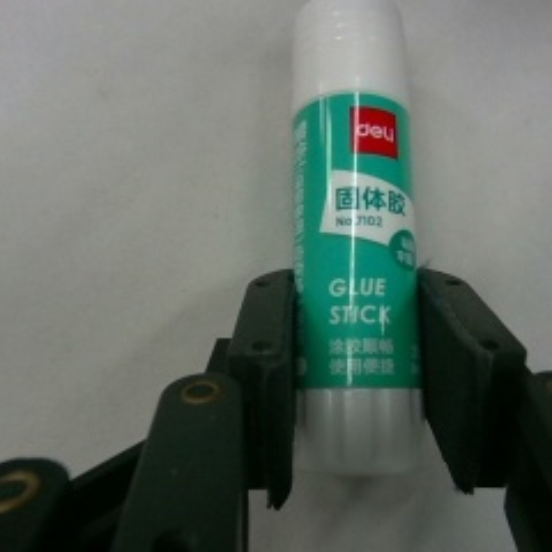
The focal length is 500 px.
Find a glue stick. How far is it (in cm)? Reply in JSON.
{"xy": [357, 359], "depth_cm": 7.6}
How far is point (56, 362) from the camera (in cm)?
11.1
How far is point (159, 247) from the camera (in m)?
0.12
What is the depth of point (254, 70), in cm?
13.0
